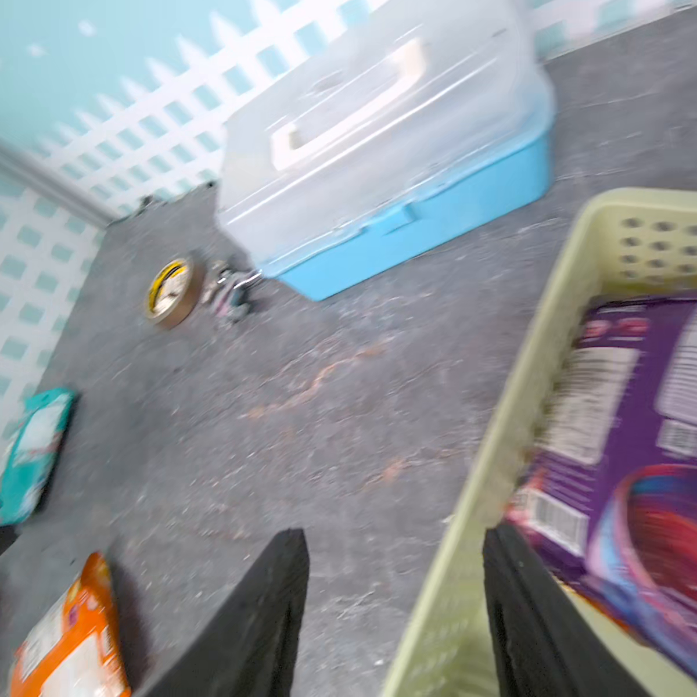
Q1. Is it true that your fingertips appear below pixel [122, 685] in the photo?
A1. No.

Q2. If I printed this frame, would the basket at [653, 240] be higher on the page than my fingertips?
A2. Yes.

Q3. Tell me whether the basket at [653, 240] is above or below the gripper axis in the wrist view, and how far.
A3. Up by 1.4 inches.

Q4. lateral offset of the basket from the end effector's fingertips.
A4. Right by 5.6 inches.

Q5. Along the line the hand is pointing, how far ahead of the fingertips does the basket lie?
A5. About 6.1 inches.

